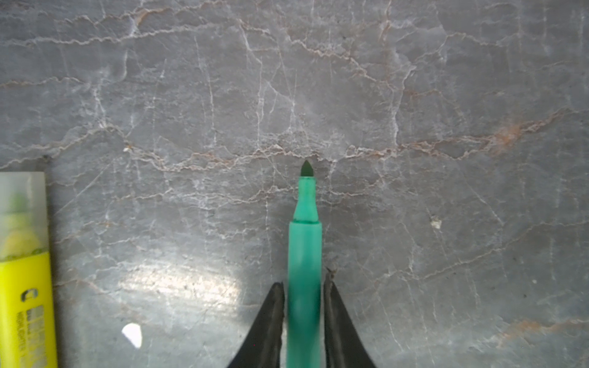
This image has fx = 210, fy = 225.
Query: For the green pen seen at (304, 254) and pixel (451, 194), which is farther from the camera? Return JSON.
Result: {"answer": "pixel (451, 194)"}
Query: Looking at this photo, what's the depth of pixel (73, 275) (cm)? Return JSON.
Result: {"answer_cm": 10}
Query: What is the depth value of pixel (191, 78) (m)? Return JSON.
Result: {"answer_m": 0.10}
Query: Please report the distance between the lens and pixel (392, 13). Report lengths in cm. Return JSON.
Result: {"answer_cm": 11}
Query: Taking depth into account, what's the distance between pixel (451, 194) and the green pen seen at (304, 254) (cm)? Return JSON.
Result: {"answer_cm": 8}
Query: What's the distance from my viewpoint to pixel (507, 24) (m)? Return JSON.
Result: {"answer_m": 0.11}
